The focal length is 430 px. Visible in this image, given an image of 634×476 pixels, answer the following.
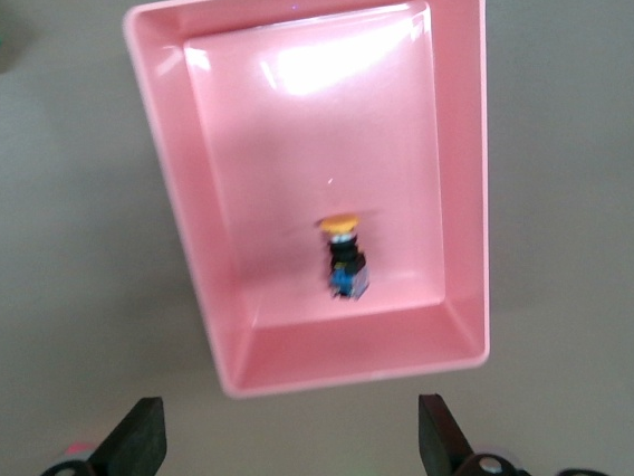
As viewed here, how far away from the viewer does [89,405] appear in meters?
0.525

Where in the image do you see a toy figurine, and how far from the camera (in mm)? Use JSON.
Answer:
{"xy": [343, 258], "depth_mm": 424}

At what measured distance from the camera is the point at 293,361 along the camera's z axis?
0.428 metres

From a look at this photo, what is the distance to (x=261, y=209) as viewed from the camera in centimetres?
44.0

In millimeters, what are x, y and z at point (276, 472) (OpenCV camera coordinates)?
(-54, 310, 564)

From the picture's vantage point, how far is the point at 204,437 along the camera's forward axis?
1.781 feet

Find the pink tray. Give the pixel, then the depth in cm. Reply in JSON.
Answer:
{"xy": [199, 189], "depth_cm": 38.3}

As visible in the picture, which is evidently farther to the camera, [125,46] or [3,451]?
[3,451]

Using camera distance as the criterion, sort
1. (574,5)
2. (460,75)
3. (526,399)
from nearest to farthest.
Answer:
1. (460,75)
2. (574,5)
3. (526,399)

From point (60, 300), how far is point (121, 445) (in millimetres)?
425

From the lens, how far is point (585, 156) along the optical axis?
42.2 centimetres

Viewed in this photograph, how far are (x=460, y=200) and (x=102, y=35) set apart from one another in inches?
13.83

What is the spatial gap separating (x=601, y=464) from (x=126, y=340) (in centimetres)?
62.9

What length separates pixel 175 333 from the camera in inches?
19.33

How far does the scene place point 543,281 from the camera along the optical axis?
0.468 meters

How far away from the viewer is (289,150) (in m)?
0.419

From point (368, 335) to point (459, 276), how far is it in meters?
0.110

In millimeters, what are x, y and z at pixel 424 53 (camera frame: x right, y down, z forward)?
(97, -166, 389)

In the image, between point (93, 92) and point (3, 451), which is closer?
point (93, 92)
